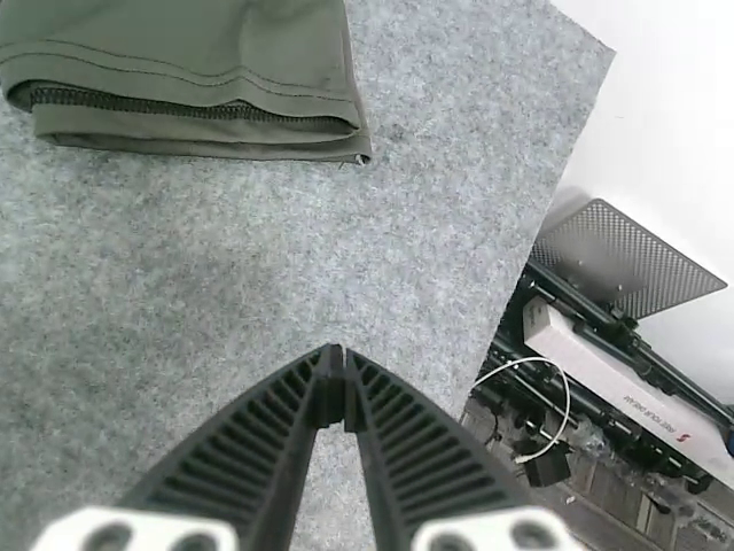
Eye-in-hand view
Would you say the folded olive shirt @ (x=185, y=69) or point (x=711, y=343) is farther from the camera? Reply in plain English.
In terms of distance to the camera, between the folded olive shirt @ (x=185, y=69) and point (x=711, y=343) the larger belongs to point (x=711, y=343).
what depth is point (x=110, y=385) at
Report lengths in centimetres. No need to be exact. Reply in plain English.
In camera coordinates, point (x=110, y=385) has a depth of 20 centimetres.
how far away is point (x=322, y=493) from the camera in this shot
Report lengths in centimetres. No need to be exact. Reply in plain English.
In camera coordinates, point (x=322, y=493) has a depth of 21 centimetres.
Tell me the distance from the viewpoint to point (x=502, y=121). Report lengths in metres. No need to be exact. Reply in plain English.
Along the camera's viewing axis, point (x=502, y=121) is 0.30 metres out.
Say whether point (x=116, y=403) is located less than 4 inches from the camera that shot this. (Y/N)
N
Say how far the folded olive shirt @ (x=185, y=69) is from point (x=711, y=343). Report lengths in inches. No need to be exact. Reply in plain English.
The 3D distance between the folded olive shirt @ (x=185, y=69) and point (x=711, y=343) comes to 29 inches.
